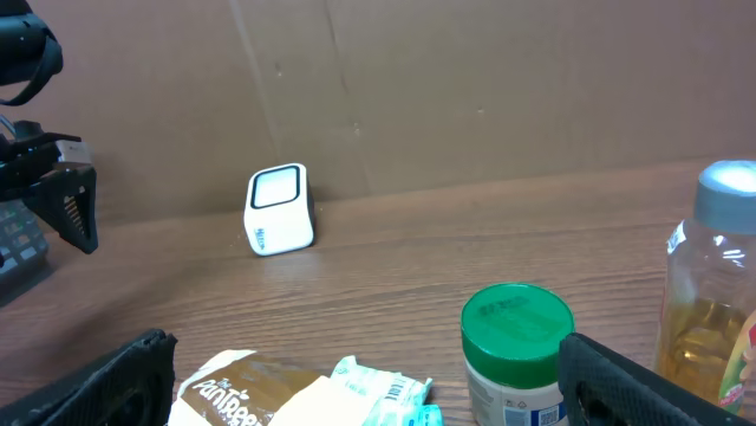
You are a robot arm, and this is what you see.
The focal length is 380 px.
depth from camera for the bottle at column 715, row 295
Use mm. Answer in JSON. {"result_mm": 185}
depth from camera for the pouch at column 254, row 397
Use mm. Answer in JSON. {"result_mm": 239}
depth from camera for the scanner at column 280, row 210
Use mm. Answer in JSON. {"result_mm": 519}
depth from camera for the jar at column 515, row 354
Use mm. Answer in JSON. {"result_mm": 202}
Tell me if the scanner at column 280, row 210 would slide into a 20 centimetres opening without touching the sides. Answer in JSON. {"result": true}
